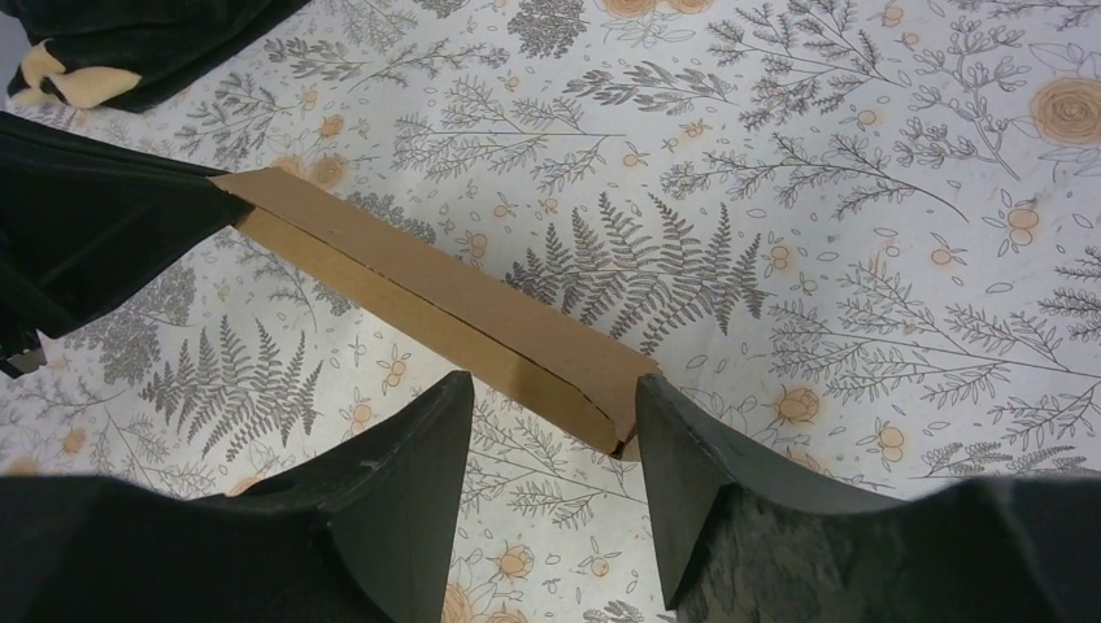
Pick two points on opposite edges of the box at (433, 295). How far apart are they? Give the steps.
Physical span ≈ 3.3 cm
Edge pixels: (412, 336), (454, 258)
Span in the image = √((454 − 412)² + (336 − 258)²) = 89 px
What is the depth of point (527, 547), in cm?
30.8
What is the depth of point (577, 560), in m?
0.299
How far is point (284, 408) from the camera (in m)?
0.372
